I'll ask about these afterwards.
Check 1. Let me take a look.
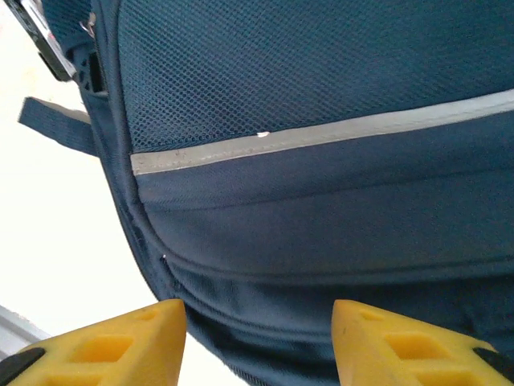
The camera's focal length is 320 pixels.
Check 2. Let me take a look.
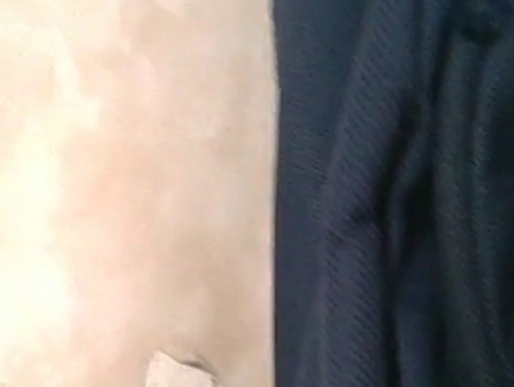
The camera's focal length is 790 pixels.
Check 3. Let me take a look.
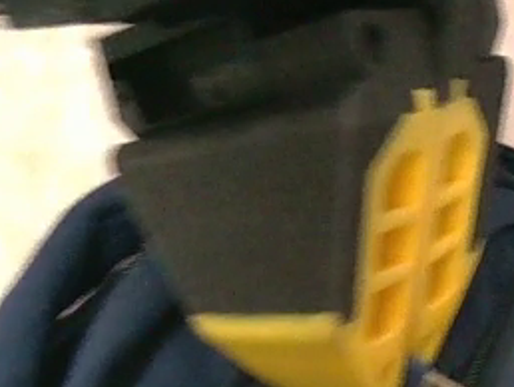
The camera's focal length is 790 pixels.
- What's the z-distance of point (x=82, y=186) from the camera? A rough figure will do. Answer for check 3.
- 286mm
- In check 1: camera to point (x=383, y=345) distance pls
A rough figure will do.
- 65mm
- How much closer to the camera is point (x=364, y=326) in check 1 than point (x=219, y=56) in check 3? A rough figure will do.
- 57mm
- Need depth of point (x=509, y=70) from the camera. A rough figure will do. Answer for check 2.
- 110mm
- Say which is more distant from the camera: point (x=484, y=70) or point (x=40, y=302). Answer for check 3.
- point (x=40, y=302)
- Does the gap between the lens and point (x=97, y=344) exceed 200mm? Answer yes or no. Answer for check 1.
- no
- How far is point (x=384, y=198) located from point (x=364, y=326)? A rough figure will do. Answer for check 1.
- 65mm
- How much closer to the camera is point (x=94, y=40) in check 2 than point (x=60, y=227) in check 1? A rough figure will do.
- 125mm
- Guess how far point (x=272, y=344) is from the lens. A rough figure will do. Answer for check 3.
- 131mm
